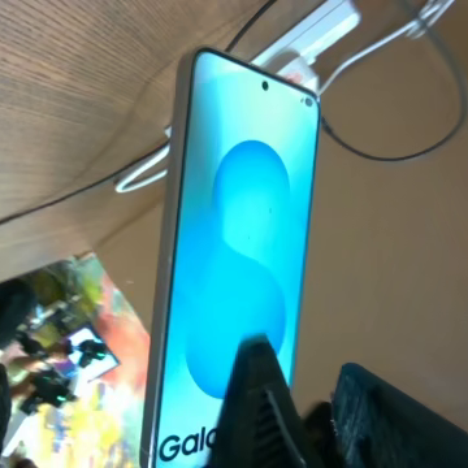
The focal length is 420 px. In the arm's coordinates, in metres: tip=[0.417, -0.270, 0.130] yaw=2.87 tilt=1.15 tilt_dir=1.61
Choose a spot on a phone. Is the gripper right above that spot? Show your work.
Phone: at (246, 118)
Spot straight below the gripper: above the image
Gap right in the image ≈ 0.062 m
Gap up in the image ≈ -0.041 m
Image right, in the arm's axes = (cos(yaw), sin(yaw)) = (cos(2.87), sin(2.87)) = (-0.963, 0.268)
Image up, in the arm's axes = (-sin(yaw), cos(yaw)) = (-0.268, -0.963)
Move = gap right · image right + gap up · image up = 0.062 · (-0.963, 0.268) + (-0.041) · (-0.268, -0.963) = (-0.049, 0.056) m
Target = tip + move = (0.417, -0.270) + (-0.049, 0.056) = (0.368, -0.214) m
Distance to move = √((-0.049)² + 0.056²) = 0.074 m
Lined up (within 0.02 m)? 0.074 ≥ 0.02, so no
